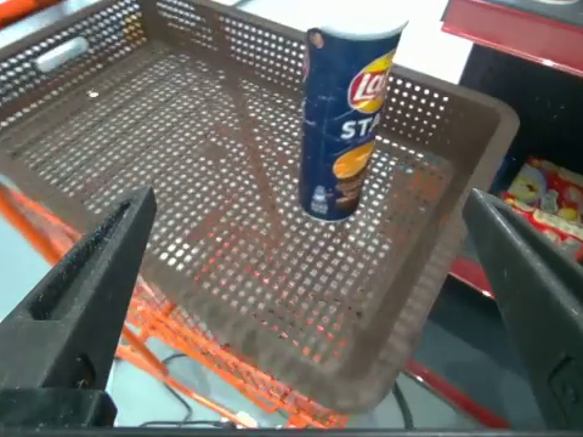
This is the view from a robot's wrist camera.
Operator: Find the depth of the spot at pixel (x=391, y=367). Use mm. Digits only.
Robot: 254
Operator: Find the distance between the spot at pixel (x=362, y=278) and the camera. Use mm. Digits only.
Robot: 367
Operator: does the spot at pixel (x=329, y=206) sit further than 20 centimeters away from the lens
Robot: yes
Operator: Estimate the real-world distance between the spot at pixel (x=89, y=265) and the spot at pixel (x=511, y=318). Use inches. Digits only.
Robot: 4.2
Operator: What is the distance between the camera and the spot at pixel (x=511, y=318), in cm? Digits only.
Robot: 10.5
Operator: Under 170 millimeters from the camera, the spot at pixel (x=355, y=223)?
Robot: no
